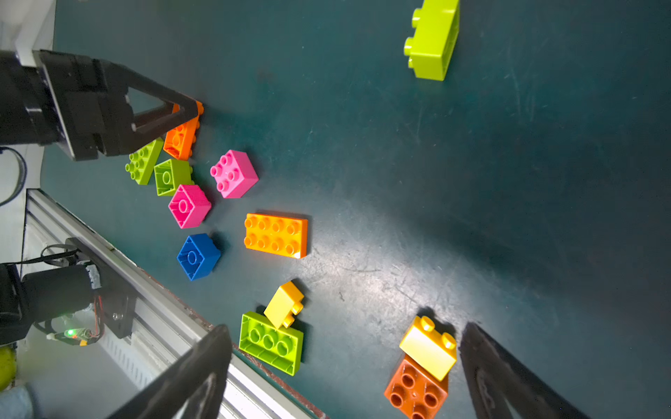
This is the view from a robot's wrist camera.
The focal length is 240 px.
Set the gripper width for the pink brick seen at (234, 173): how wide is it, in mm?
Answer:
39 mm
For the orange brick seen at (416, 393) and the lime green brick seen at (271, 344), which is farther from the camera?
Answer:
the lime green brick
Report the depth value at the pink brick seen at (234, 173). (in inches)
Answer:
8.6 in
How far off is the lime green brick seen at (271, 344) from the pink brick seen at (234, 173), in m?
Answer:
0.153 m
